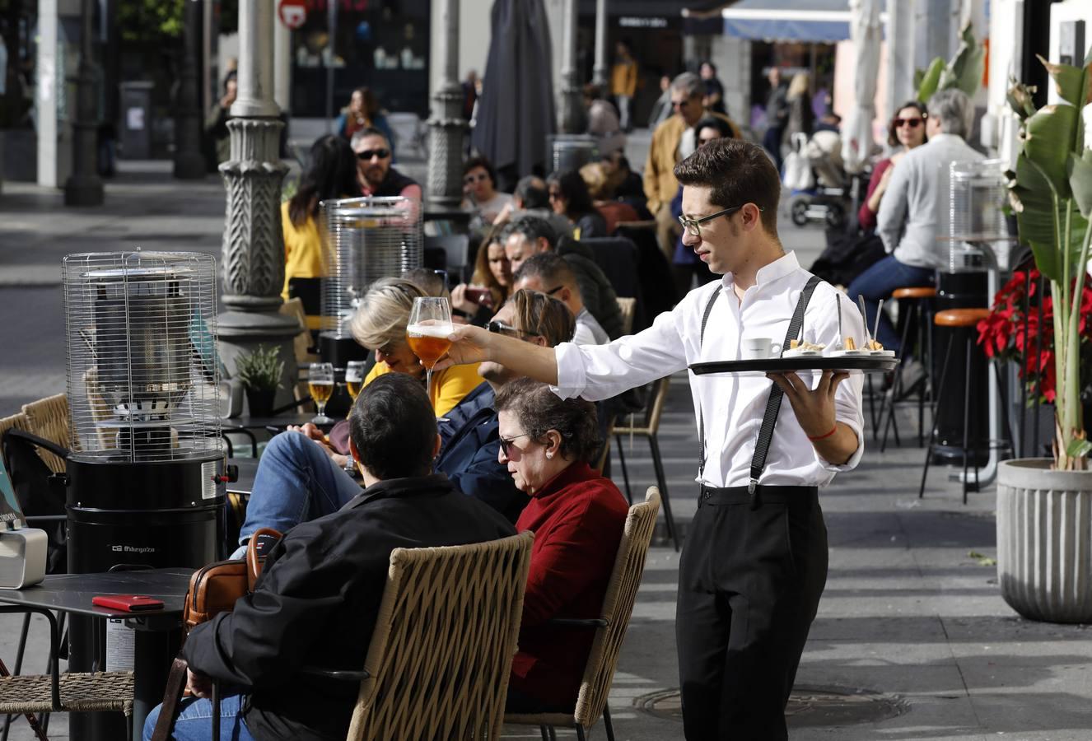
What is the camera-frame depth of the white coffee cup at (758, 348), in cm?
716.4
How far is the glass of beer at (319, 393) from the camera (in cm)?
1392.2
